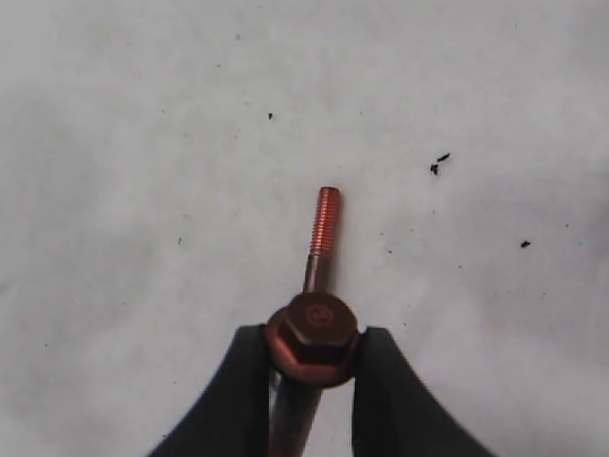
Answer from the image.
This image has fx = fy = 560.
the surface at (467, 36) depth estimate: 22.5 cm.
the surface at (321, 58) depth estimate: 23.7 cm.
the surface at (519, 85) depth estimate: 21.9 cm.
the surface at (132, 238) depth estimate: 24.9 cm.
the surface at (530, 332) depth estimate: 21.1 cm.
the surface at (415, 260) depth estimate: 22.2 cm.
